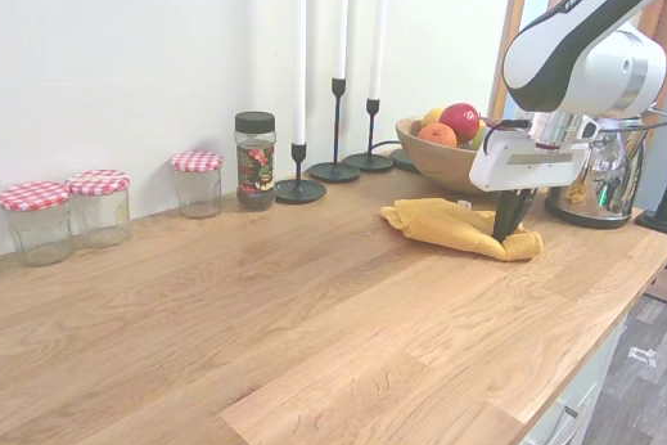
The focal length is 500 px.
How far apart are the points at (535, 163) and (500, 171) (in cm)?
6.7
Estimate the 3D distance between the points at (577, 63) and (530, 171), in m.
0.214
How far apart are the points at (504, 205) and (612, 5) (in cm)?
33.5
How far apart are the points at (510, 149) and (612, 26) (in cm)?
21.1
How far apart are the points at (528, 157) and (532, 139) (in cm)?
2.8
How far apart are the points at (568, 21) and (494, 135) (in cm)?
18.1
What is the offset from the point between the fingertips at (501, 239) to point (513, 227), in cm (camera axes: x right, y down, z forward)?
1.1, -2.0, -1.9
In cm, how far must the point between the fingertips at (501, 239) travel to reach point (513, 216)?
4.9
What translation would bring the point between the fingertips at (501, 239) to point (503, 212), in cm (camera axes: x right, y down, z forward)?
-0.8, -4.1, -2.9
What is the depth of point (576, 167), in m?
0.752
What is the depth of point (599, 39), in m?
0.485
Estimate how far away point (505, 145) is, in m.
0.652
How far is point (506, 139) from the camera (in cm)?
65.1
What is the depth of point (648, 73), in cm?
53.9
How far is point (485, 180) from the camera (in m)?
0.667
